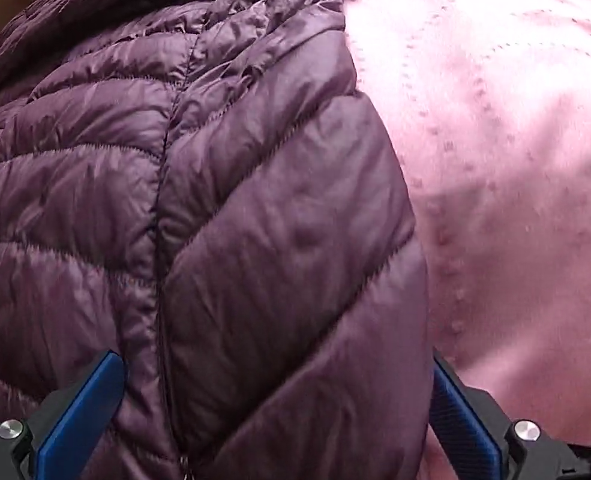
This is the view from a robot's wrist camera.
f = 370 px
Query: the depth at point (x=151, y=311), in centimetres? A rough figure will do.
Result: 12 cm
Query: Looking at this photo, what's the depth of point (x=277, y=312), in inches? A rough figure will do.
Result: 4 in
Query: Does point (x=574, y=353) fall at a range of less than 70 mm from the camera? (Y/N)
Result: N
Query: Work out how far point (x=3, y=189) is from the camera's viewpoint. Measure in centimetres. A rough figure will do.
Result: 15 cm
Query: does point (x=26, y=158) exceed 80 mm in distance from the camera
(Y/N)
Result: Y
